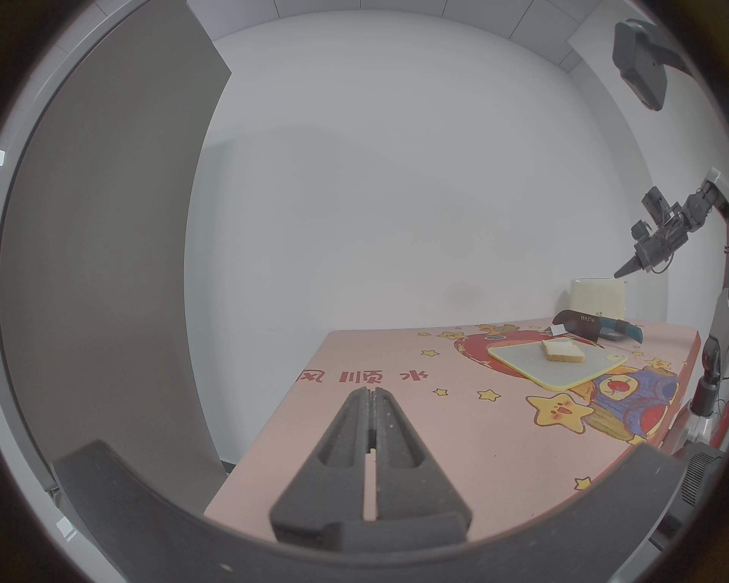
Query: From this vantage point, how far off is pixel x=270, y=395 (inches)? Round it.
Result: Looks like 25 in.
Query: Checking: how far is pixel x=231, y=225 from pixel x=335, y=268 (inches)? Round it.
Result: roughly 16 in
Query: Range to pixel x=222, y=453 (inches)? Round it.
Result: Close to 25 in.
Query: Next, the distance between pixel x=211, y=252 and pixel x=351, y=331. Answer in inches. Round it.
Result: Roughly 23 in in a straight line.
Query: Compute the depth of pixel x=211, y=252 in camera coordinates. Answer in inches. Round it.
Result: 24 in from the camera.
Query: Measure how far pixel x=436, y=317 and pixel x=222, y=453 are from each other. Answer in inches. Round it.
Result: Roughly 44 in.
